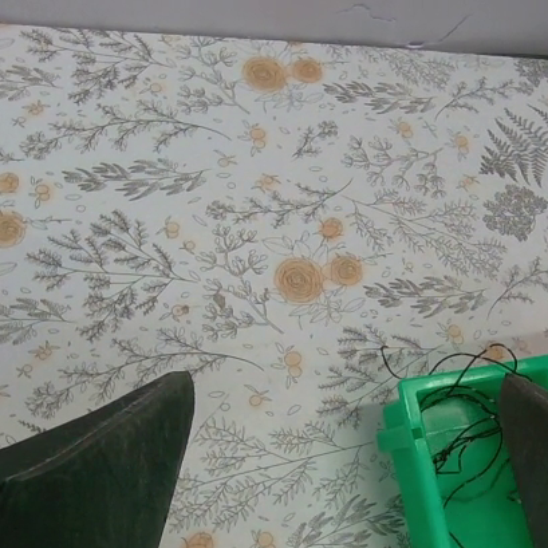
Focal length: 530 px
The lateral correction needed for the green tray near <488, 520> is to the right.
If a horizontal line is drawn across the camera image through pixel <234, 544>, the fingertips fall above it.
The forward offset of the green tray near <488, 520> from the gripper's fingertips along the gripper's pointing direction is 6.0 cm.
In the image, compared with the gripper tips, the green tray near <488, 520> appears lower.
